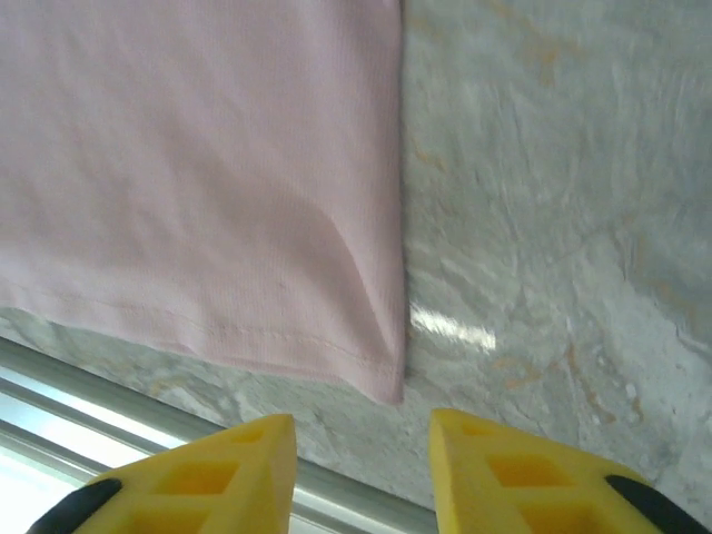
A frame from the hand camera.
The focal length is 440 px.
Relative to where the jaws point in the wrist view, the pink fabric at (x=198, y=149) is 4.1 centimeters up.
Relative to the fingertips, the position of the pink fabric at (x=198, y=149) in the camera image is higher.
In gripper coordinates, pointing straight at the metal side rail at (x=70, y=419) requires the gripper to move down.
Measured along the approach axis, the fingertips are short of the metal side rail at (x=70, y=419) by 10.8 centimeters.
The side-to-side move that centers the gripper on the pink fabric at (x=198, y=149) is 6.4 centimeters left.
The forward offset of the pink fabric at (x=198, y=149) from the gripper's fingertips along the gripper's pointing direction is 10.8 centimeters.
